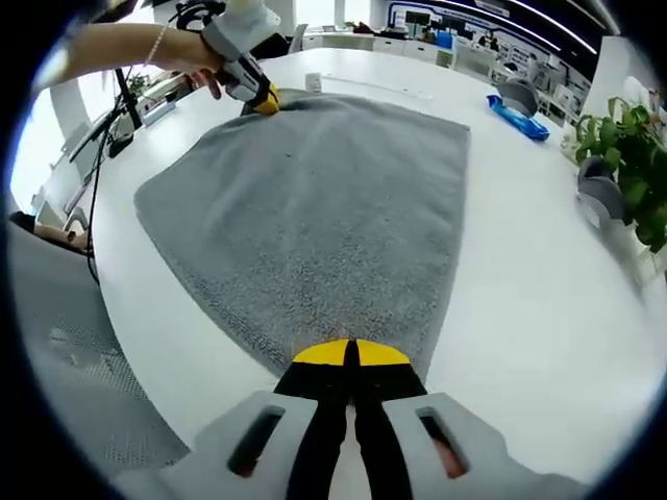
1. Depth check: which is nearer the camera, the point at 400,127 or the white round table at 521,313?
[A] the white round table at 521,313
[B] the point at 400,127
A
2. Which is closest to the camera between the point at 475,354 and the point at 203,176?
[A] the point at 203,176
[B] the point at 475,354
B
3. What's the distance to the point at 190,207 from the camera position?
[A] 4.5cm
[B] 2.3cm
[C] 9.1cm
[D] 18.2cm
D
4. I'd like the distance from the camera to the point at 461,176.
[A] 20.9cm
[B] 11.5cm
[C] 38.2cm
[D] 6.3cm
A
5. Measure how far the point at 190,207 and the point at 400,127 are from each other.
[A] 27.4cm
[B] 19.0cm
A
